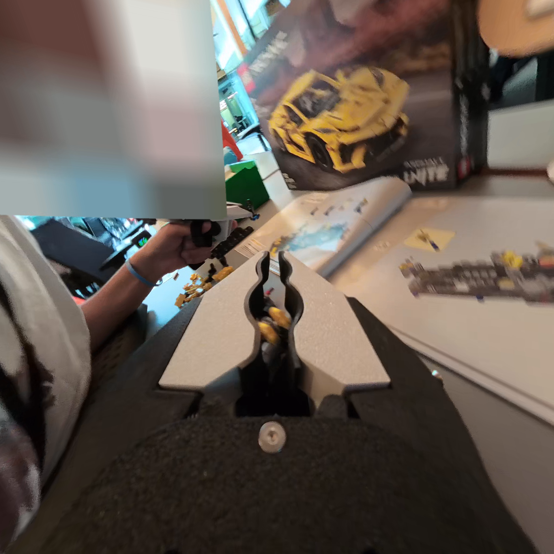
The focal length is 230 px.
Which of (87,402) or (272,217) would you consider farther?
(272,217)

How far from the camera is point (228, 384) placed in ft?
0.219

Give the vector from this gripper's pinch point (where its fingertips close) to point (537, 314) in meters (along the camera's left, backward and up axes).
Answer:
(-0.174, -0.003, -0.040)

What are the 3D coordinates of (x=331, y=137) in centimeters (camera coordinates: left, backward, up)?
(-8.8, -37.8, 22.6)

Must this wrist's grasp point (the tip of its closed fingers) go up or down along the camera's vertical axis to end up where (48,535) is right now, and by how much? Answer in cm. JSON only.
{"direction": "down", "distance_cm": 6.0}

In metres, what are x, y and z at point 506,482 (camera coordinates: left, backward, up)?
(-0.112, -0.114, -0.100)

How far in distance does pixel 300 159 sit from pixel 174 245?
0.993 feet

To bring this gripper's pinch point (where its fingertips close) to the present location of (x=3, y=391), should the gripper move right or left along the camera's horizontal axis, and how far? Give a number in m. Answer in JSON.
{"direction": "left", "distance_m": 0.221}

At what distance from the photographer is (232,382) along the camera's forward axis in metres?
0.067

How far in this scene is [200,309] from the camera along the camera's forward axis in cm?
9.0

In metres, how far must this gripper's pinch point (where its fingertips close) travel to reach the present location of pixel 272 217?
0.379

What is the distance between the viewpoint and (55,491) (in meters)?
0.045

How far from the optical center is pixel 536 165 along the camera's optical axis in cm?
25.1

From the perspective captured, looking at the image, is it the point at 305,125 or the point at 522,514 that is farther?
the point at 305,125

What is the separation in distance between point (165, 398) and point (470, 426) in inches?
6.58

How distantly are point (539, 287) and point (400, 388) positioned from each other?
0.610 feet

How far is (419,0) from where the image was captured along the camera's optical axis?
0.671ft

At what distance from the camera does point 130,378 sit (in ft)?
0.214

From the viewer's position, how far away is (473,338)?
0.162 meters

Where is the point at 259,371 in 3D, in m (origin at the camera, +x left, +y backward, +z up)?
(0.014, -0.190, -0.078)

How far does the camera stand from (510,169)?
26.5cm

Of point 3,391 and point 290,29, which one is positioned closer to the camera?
point 3,391

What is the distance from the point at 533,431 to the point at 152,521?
18.0cm

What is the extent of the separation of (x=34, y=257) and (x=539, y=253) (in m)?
0.472

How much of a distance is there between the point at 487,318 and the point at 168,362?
0.208 meters

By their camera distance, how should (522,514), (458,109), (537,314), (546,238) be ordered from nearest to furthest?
(522,514), (537,314), (546,238), (458,109)

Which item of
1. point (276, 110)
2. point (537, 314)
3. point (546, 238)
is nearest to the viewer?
point (537, 314)
